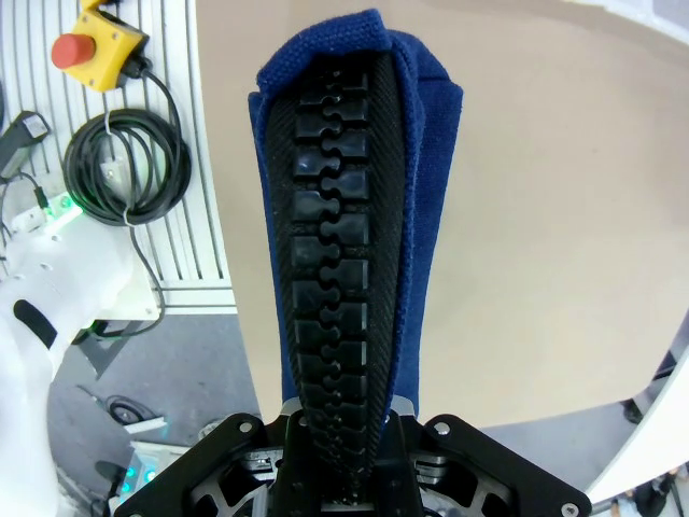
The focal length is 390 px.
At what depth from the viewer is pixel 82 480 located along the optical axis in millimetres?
2391

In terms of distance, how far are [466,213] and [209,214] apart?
31.0 centimetres

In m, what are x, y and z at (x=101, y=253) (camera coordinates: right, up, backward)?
(-0.300, 0.015, -0.420)

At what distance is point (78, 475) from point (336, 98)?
3.63 metres

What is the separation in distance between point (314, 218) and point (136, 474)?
2.64m

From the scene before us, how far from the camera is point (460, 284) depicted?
14.41 inches

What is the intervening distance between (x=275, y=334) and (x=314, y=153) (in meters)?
0.35

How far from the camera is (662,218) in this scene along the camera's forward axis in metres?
0.33

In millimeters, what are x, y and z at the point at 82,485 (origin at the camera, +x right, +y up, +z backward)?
(-2264, -1896, -2443)

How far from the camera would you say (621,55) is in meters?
0.25

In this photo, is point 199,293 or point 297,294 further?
point 199,293

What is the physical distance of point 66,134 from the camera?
397 millimetres

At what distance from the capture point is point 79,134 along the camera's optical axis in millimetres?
378

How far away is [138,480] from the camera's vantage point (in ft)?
6.34

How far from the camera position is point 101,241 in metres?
0.42

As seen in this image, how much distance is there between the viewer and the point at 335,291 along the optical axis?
6.8 centimetres

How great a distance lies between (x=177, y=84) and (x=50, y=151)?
212mm

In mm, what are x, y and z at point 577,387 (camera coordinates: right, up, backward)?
(325, -169, -460)

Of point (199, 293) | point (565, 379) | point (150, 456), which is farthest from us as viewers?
point (150, 456)

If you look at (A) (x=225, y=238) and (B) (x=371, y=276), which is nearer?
(B) (x=371, y=276)

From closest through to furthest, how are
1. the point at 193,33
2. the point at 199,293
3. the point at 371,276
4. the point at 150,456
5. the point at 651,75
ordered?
1. the point at 371,276
2. the point at 651,75
3. the point at 193,33
4. the point at 199,293
5. the point at 150,456

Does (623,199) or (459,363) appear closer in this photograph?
(623,199)

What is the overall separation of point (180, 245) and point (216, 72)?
0.28 meters
